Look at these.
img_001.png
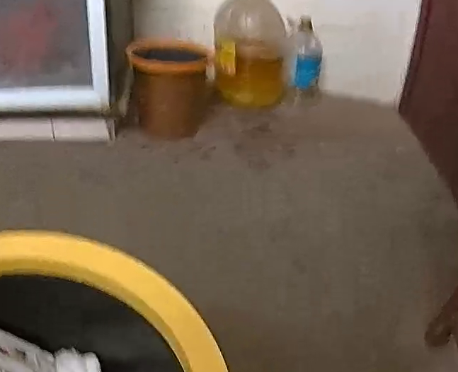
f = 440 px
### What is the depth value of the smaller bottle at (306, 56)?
About 1.65 m

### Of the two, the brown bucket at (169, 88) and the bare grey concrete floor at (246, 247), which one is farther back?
The brown bucket

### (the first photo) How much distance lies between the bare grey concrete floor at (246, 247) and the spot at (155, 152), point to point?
About 0.46 m

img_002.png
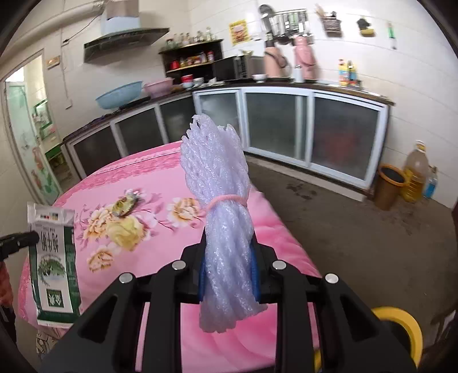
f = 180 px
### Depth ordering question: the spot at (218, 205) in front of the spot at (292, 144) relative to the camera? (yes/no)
Yes

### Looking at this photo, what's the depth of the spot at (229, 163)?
About 0.12 m

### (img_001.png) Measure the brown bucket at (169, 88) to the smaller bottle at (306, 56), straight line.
About 0.66 m

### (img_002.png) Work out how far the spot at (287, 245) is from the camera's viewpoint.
About 0.29 m

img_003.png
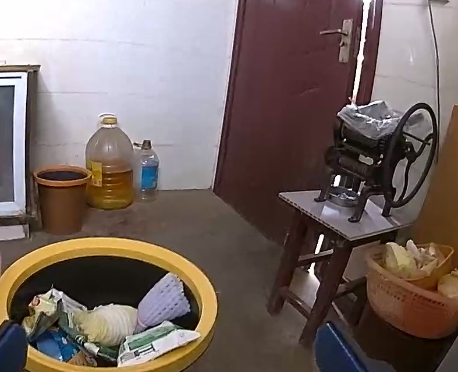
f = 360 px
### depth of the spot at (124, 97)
About 1.95 m

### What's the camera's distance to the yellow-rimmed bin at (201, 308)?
About 0.41 m

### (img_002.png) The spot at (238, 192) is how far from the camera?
About 0.12 m

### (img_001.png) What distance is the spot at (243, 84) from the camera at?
About 1.59 m

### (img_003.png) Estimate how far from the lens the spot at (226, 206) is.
About 2.19 m

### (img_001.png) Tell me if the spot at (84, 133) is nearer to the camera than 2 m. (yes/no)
Yes

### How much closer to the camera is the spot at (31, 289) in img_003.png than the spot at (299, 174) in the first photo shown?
0.92 m

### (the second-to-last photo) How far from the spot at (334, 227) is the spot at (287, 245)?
About 0.84 m

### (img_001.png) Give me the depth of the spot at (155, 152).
About 1.31 m

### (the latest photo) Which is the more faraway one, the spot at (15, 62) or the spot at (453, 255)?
The spot at (15, 62)

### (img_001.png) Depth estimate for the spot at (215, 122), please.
About 1.51 m

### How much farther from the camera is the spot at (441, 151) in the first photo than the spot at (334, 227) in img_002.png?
0.60 m

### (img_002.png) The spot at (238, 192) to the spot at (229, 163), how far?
About 0.02 m

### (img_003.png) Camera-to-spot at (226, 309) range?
About 1.20 m

